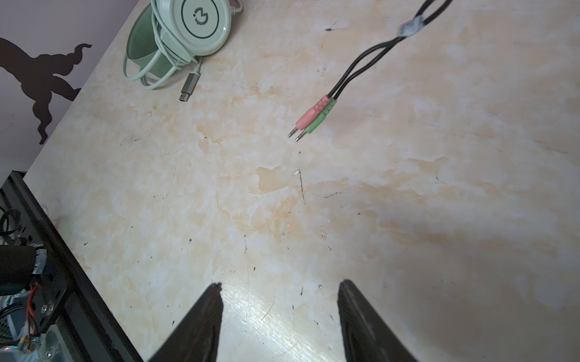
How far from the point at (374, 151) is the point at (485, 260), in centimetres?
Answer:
Roughly 10.7 centimeters.
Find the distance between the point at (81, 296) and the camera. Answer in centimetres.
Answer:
Roughly 28.4 centimeters.
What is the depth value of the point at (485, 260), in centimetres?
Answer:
Roughly 16.5 centimeters.
